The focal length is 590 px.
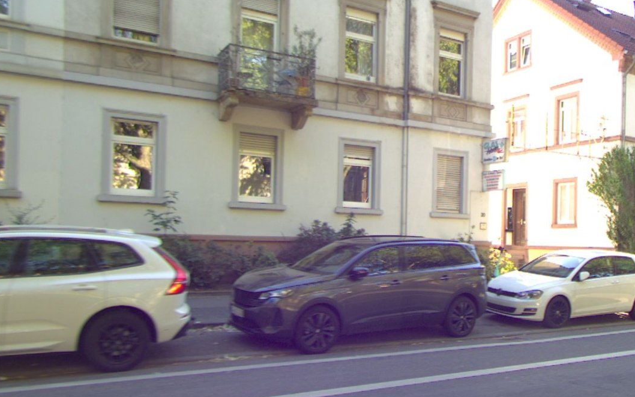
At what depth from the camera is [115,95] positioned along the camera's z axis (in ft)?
46.5

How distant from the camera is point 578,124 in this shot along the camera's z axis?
22747 millimetres

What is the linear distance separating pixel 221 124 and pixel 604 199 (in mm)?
14585

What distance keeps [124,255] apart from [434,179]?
37.8 ft

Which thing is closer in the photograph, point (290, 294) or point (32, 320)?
point (32, 320)

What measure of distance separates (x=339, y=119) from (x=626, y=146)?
39.9 ft

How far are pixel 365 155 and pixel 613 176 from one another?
9.26 m

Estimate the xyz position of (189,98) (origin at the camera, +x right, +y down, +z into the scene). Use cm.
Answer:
(-298, -226, 1486)

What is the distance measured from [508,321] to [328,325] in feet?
14.3

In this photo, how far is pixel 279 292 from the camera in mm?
8689

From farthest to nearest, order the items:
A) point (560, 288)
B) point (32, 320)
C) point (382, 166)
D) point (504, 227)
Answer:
1. point (504, 227)
2. point (382, 166)
3. point (560, 288)
4. point (32, 320)

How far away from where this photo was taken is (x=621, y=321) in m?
11.2

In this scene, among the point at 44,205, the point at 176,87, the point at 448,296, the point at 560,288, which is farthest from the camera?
the point at 176,87

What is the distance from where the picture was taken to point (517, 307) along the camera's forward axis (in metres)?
11.1

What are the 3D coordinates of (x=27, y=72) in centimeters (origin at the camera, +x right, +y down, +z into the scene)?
(-597, -250, 1352)

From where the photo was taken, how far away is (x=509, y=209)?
27.0 m

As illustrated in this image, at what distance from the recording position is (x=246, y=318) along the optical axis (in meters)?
8.77

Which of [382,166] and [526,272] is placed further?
[382,166]

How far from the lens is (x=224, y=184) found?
15109 millimetres

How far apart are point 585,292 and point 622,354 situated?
14.3 ft

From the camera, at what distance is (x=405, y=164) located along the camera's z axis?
17128 millimetres

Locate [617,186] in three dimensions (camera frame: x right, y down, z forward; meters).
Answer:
(10.38, -0.44, 19.36)

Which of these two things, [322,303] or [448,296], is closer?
[322,303]
